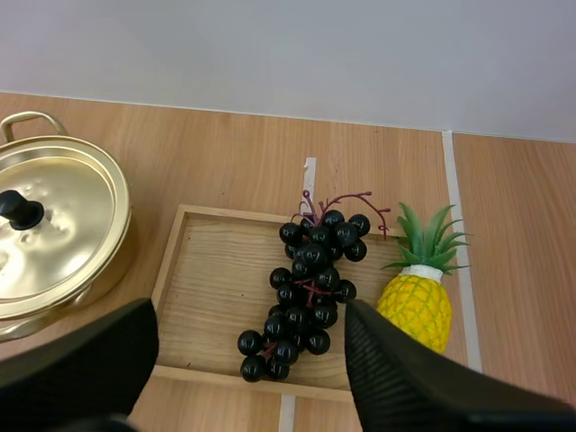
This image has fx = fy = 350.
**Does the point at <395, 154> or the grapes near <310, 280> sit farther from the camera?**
the point at <395, 154>

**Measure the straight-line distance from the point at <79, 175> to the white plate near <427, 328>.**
can't see any white plate

